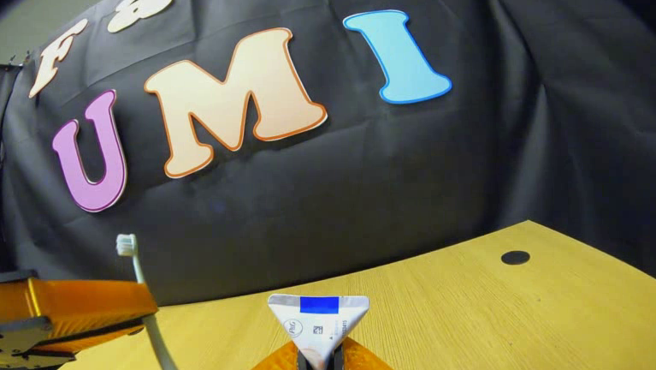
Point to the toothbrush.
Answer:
[164,360]

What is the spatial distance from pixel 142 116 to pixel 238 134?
23.6 cm

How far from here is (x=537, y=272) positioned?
0.289 meters

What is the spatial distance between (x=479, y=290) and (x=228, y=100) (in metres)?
0.556

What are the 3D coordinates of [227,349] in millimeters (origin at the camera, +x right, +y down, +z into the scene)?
(-146, 263, 307)

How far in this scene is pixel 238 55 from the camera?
48.4 centimetres

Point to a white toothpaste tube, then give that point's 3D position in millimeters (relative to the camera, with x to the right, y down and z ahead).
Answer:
(319, 320), at (-4, 72, 114)

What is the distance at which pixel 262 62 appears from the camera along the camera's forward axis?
0.487 meters

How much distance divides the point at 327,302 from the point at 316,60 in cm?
50.8

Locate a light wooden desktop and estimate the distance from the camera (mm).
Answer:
(502,337), 194 mm

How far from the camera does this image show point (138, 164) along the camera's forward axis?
0.485m

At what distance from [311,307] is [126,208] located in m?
0.579

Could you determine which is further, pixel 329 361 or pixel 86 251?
pixel 86 251

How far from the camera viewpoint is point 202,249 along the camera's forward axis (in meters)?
0.511

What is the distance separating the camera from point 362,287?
1.411 ft

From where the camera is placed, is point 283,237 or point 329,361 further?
point 283,237

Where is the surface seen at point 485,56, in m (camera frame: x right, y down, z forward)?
(0.364, -0.361, 0.500)

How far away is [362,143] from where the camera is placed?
0.502m

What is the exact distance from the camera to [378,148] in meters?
0.503
